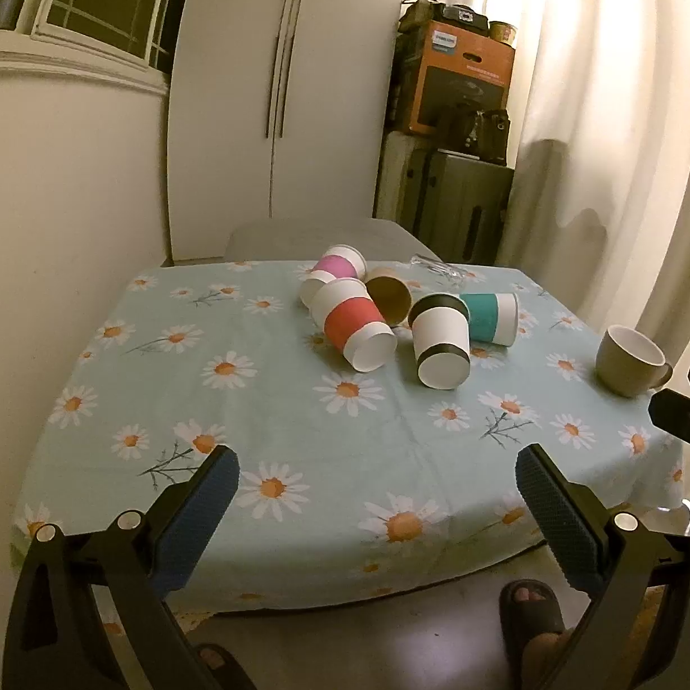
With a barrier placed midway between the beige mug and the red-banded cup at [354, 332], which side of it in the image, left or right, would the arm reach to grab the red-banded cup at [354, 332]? left
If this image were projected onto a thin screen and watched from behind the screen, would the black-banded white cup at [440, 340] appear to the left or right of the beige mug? right
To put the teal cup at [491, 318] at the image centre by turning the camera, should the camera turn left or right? right
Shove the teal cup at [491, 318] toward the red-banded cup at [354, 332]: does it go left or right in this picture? left
